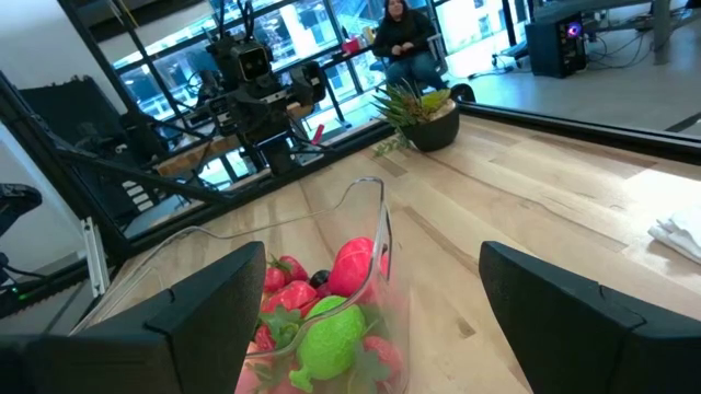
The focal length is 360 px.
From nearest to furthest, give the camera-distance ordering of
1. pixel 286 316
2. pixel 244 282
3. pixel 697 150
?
pixel 244 282 → pixel 286 316 → pixel 697 150

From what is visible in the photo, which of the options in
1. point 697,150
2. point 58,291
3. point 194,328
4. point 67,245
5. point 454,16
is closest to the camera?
point 194,328

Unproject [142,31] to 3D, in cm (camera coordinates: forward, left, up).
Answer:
(363.3, 211.0, 170.0)

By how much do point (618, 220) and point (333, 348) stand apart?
27.3 cm

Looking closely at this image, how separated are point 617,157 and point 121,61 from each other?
4.476m

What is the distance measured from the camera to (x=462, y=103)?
2.319 feet

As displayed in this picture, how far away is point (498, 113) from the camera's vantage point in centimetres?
60.4

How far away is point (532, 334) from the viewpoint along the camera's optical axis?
86 mm

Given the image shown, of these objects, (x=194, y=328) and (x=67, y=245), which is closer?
(x=194, y=328)

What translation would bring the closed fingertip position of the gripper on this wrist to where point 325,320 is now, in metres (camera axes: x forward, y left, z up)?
(0.091, 0.023, -0.051)

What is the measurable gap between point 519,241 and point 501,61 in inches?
160.98

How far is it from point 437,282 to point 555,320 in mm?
259

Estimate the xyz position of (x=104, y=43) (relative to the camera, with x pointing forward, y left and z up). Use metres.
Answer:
(3.628, 2.503, 1.576)

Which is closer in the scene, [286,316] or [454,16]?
[286,316]

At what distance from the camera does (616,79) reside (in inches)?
105.14

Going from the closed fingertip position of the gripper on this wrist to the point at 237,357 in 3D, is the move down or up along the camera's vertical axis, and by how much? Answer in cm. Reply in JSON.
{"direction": "down", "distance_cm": 1.8}

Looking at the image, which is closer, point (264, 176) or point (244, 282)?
point (244, 282)

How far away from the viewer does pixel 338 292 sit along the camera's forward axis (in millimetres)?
321

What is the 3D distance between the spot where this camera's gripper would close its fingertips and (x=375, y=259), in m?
0.112

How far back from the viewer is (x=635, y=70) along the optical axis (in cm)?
268.0

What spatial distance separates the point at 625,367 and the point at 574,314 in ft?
0.041

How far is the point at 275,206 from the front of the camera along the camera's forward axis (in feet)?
2.147

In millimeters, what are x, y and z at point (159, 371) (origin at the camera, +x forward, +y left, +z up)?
(51, 27, -25)

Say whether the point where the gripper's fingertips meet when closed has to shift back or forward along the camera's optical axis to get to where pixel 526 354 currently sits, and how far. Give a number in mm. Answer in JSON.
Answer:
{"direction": "back", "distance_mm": 20}

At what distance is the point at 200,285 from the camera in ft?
0.248

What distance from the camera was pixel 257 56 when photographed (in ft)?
1.735

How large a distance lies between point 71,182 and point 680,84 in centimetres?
309.8
